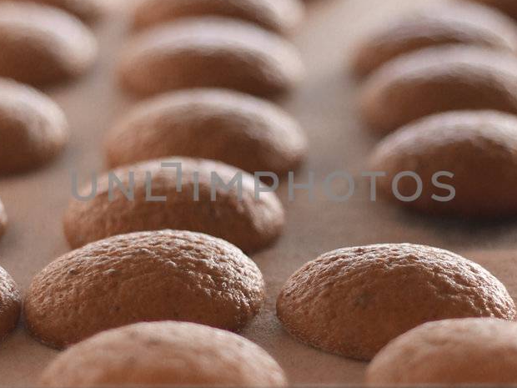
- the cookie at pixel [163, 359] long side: 7.5 cm
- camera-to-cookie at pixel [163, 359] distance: 70.3 cm
